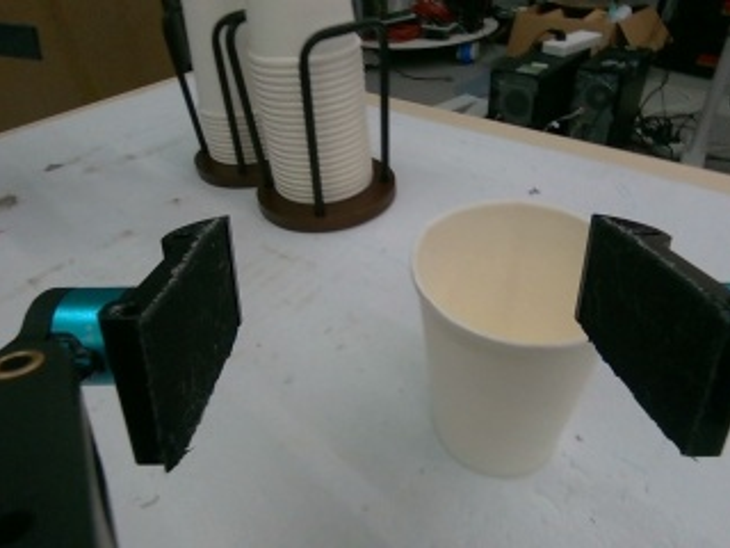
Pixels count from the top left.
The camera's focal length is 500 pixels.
If you measured straight from the single upright paper cup near (503, 343) to the point at (368, 28) with a ruler, what would you get? 231 millimeters
Given 250 millimeters, is the single upright paper cup near (503, 343) nearer the camera than that? Reply YES or NO. YES
How far does the point at (368, 28) lie from the point of view of this shot? 294 millimeters
depth of the point at (343, 266) 317 millimeters
Of the point at (188, 339) and the point at (42, 238), which one is farther from the camera? the point at (42, 238)
When you look at this photo, can you tell me which of the two, the point at (455, 453) or the point at (240, 126), is positioned farther away from the camera that took it? the point at (240, 126)
At what distance from the camera does the point at (560, 26) appear? 2226 millimeters
